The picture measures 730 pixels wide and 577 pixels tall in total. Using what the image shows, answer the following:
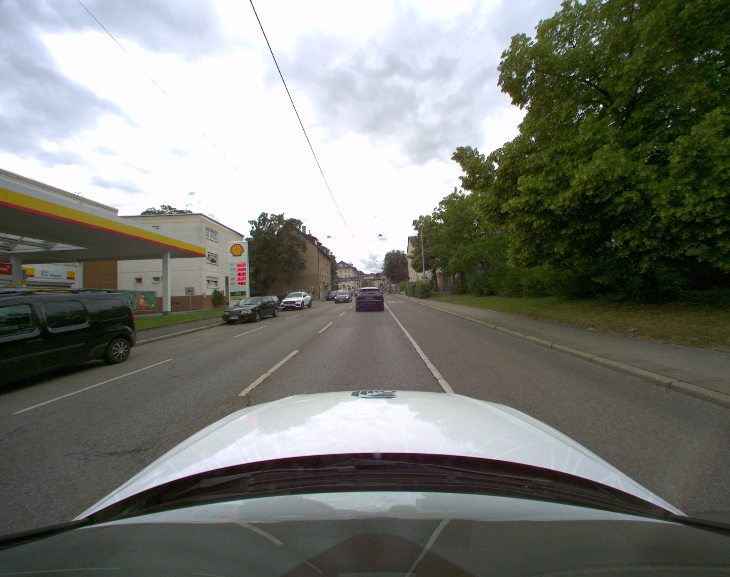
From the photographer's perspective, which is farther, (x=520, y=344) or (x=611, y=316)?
(x=611, y=316)

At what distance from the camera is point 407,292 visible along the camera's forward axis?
48825mm

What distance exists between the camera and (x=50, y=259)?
1887 cm

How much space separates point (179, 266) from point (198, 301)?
13.6 ft

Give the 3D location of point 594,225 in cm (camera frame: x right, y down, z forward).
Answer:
(648, -174, 789)

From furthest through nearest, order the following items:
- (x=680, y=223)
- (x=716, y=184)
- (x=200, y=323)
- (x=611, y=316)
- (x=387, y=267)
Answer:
(x=387, y=267) → (x=200, y=323) → (x=611, y=316) → (x=680, y=223) → (x=716, y=184)

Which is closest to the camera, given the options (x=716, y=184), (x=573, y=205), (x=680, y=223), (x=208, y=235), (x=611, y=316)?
(x=716, y=184)

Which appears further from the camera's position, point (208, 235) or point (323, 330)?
point (208, 235)

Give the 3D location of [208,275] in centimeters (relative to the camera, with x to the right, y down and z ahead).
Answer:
(-1773, -121, 2999)

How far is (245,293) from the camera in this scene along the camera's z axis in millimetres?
24116

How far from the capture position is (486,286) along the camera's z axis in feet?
74.2

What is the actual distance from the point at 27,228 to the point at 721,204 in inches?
937

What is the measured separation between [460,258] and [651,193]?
18178mm

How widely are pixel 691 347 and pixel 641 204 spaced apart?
3797 mm

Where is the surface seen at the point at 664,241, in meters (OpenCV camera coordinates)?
(7.43, -1.14, 6.90)

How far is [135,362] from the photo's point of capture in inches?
272

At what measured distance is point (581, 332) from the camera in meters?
7.38

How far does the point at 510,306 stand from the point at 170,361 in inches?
557

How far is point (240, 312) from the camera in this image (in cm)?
1427

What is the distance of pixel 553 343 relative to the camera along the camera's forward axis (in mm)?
6529

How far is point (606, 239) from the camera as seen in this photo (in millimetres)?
9004

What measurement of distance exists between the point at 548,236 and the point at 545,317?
2979 millimetres
